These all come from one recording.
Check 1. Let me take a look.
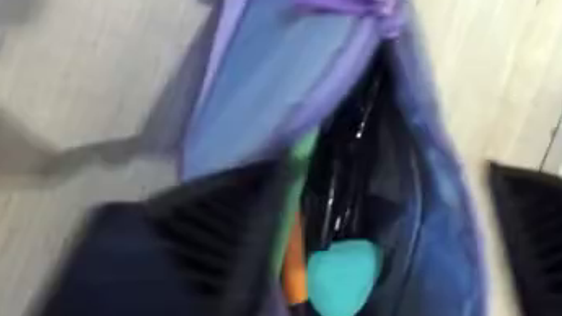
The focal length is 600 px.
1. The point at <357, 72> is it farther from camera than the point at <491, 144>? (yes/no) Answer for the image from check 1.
No
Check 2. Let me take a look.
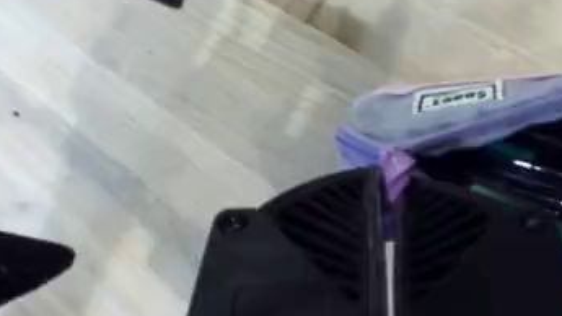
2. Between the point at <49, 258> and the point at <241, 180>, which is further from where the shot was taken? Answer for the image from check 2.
point at <241, 180>
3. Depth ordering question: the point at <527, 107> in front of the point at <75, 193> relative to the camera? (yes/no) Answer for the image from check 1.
No
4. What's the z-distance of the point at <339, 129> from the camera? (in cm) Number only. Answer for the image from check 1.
26.0
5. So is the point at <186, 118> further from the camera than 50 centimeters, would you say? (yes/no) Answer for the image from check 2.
No
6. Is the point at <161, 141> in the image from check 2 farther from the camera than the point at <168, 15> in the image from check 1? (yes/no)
Yes
